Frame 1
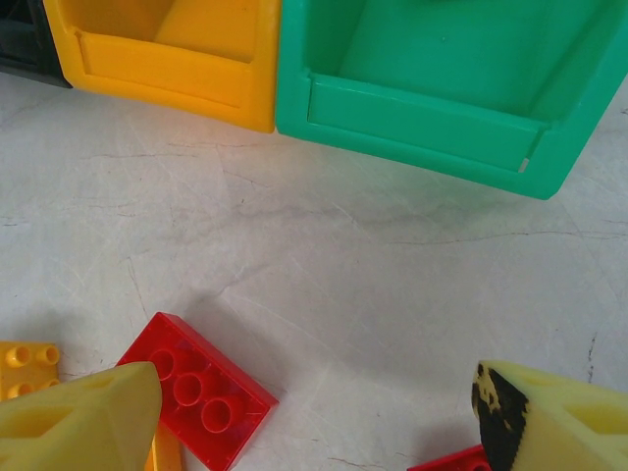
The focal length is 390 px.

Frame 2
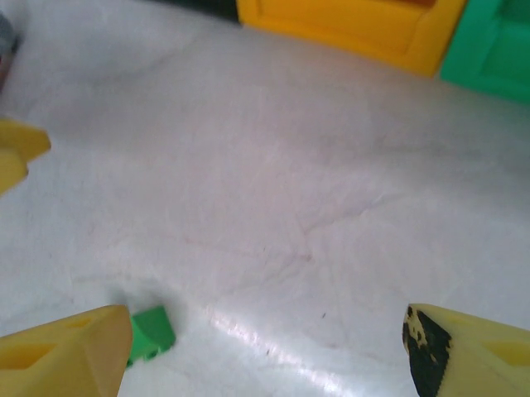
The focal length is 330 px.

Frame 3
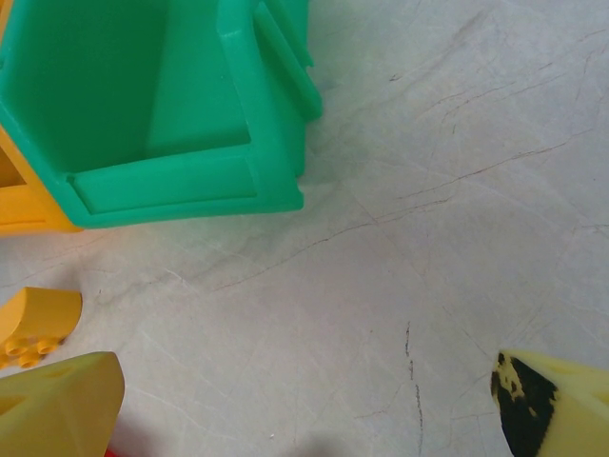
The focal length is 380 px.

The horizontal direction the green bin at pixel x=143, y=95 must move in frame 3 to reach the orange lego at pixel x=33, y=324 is left.
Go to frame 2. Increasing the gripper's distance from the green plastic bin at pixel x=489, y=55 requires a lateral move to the left.
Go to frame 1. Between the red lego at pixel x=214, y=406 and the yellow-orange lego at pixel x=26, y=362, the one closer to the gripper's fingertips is the red lego.
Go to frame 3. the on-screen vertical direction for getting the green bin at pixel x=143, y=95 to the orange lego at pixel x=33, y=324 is down
